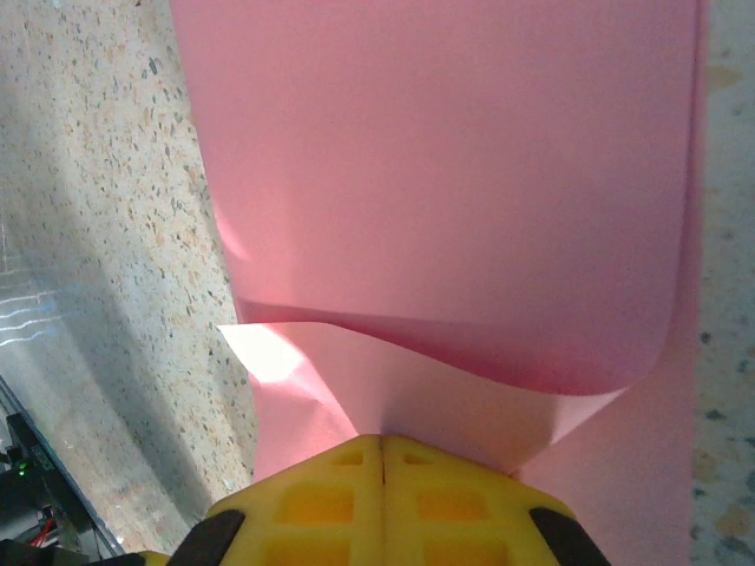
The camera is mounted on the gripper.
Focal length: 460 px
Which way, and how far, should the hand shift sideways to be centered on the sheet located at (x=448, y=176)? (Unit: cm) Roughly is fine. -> 1 centimetre right.
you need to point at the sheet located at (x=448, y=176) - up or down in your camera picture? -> Up.
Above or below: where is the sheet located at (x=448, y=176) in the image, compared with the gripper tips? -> The sheet located at (x=448, y=176) appears above the gripper tips in the image.
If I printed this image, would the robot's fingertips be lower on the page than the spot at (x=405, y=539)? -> No.
